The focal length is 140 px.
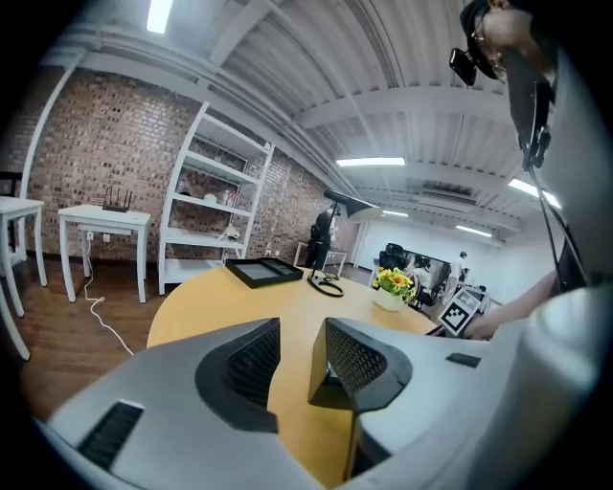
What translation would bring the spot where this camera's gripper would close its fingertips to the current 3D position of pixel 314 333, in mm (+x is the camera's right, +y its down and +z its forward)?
(13, 176, 223)

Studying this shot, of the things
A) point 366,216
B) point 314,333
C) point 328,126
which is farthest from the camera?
point 328,126

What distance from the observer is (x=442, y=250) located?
361.6 centimetres

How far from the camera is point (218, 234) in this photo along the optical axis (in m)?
1.914

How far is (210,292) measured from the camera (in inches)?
14.55

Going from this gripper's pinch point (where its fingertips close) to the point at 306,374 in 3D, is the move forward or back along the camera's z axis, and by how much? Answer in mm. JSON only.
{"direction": "forward", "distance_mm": 96}

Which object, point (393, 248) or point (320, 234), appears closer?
point (393, 248)

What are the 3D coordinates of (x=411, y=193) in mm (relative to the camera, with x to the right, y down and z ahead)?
(2869, -1361, 3351)

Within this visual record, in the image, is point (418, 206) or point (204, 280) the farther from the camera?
point (418, 206)

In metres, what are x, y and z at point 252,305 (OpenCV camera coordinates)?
(-0.153, 0.177, 0.379)

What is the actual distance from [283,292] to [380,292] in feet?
1.452

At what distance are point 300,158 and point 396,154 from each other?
199.0 centimetres

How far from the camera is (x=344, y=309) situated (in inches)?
19.80

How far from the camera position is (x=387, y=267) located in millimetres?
2006

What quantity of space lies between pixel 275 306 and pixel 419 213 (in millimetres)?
5584

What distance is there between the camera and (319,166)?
3236 mm

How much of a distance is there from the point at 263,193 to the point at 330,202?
7.299 feet

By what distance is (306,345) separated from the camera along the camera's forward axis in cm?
28.5

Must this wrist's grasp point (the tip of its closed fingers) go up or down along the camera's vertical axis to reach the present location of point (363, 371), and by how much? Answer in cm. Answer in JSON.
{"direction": "down", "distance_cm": 1.9}

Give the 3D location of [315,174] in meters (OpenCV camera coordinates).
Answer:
(0.220, -1.663, 3.303)

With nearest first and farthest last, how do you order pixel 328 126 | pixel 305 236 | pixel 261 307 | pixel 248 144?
pixel 261 307 → pixel 248 144 → pixel 328 126 → pixel 305 236

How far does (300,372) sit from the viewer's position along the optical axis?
0.678ft

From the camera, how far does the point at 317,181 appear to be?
3504mm

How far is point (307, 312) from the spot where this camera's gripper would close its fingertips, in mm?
355

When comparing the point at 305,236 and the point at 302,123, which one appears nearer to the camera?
the point at 302,123

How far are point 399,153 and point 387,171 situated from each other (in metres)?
0.504

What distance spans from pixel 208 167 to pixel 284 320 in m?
1.825
